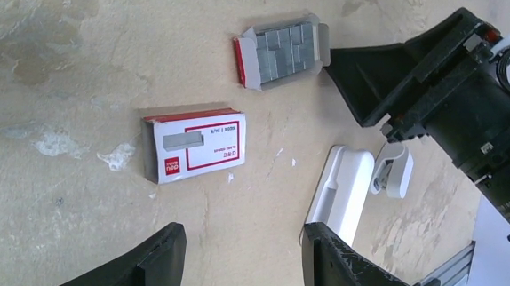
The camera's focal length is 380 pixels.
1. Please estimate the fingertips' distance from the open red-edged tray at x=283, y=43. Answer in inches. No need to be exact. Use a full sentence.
The open red-edged tray at x=283, y=43 is located 7in from the end effector's fingertips.
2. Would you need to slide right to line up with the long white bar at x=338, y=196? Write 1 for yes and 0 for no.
1
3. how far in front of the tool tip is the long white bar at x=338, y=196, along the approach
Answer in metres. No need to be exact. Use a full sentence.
The remaining forward travel before the fingers are even with the long white bar at x=338, y=196 is 0.13m.
